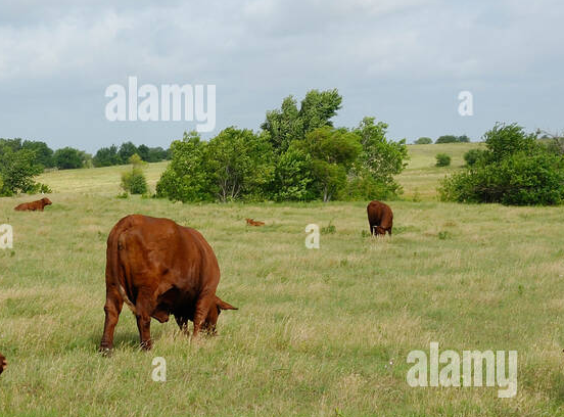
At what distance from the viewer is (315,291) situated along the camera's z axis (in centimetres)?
1801

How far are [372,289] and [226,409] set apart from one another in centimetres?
1020

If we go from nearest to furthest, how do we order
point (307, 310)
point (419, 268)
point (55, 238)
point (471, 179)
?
point (307, 310) → point (419, 268) → point (55, 238) → point (471, 179)

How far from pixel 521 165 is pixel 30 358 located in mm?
64131

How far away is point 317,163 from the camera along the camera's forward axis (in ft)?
243

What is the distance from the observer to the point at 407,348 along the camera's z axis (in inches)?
502

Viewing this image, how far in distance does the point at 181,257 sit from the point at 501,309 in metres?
7.58

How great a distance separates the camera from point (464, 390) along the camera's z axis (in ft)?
33.9

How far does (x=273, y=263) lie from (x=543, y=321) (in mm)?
8571

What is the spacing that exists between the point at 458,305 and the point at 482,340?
3301mm

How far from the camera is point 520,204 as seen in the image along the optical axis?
70.4 metres

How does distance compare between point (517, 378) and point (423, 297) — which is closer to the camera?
point (517, 378)

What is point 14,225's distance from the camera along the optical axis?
34.1 metres

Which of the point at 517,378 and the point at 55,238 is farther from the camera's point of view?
the point at 55,238

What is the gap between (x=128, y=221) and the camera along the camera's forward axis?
11.8m

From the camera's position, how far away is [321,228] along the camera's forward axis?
116 feet

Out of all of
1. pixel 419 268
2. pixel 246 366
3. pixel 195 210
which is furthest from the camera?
pixel 195 210

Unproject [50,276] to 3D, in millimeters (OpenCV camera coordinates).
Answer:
(-5268, 1567, 19360)

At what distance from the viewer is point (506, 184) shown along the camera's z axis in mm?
71616

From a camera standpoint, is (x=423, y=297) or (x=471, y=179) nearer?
(x=423, y=297)

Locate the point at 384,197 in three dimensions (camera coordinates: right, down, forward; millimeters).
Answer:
(8171, -928, 72263)

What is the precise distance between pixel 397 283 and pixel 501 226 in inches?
717

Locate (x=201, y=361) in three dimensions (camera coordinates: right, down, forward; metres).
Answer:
(-1.03, 1.93, 11.03)
